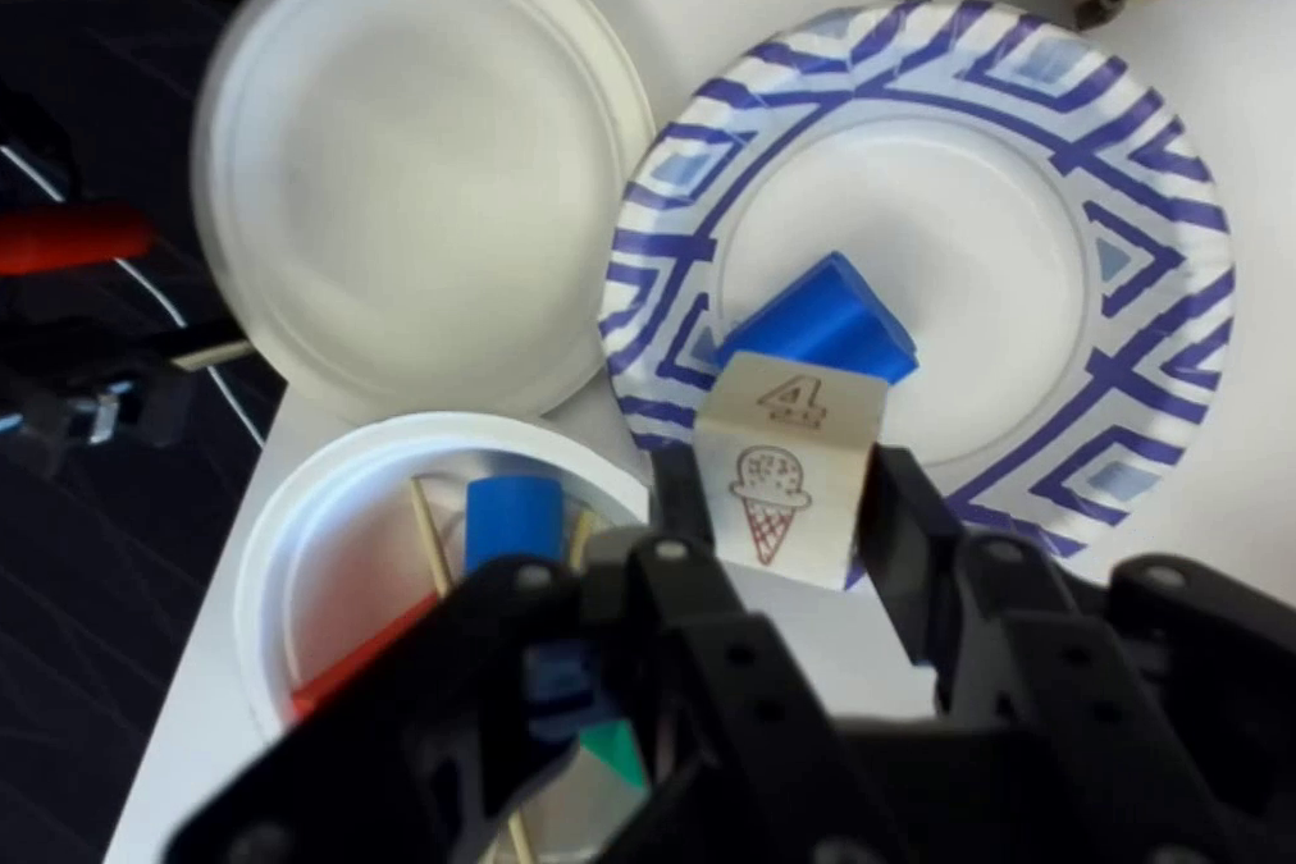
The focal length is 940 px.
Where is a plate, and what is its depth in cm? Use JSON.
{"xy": [927, 138], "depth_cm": 24.4}
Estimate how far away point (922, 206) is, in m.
0.249
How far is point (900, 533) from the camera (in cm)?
14.5
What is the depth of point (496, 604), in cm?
11.3
